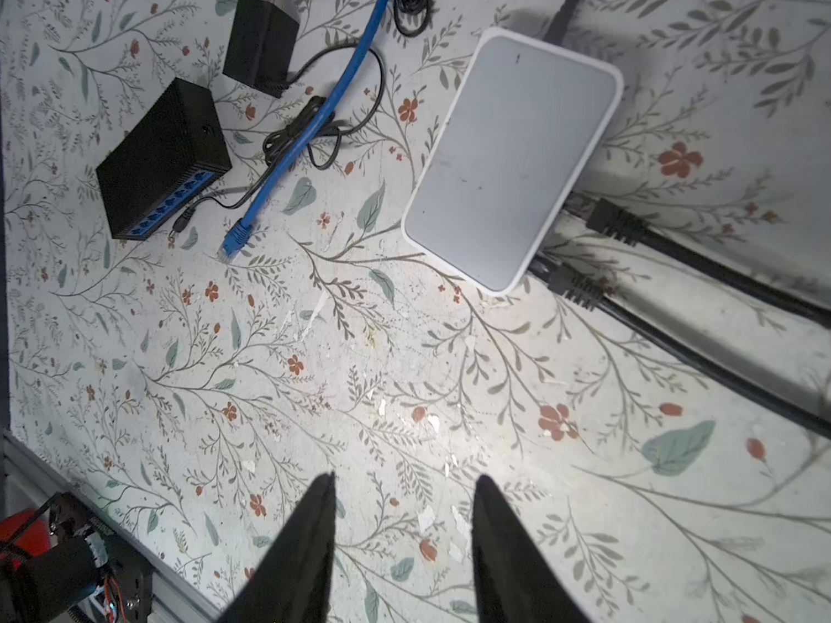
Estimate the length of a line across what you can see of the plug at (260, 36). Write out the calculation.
Physical span ≈ 4.1 cm
Edges: (231, 30), (294, 43)
Span in pixels = sqrt((294 - 231)^2 + (43 - 30)^2) = 64 px
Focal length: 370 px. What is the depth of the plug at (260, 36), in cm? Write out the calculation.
Depth = focal length * physical span / span in pixels = 370 * 4.1 / 64 = 23.7 cm
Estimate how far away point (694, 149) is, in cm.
15.8
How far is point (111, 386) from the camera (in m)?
0.41
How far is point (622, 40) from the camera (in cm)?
16.8
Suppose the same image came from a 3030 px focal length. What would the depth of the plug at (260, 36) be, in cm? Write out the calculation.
Depth = focal length * physical span / span in pixels = 3030 * 4.1 / 64 = 194.1 cm
